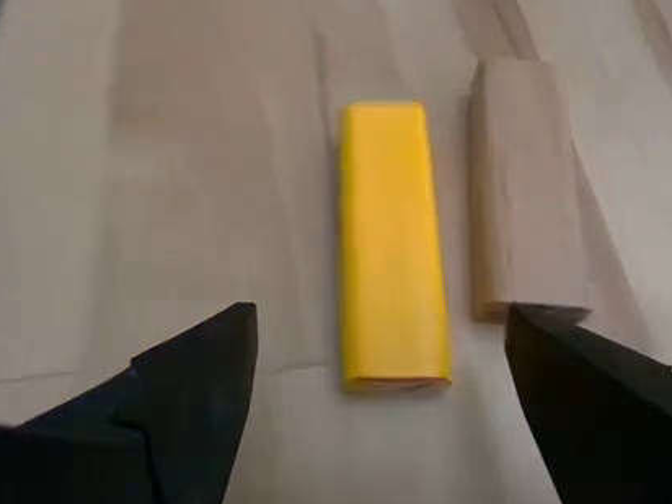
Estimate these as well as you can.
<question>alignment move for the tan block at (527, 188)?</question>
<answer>3.7 centimetres right, 1.9 centimetres up</answer>
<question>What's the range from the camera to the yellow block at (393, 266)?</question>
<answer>around 12.4 centimetres</answer>
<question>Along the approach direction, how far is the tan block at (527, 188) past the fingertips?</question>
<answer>around 3.3 centimetres</answer>
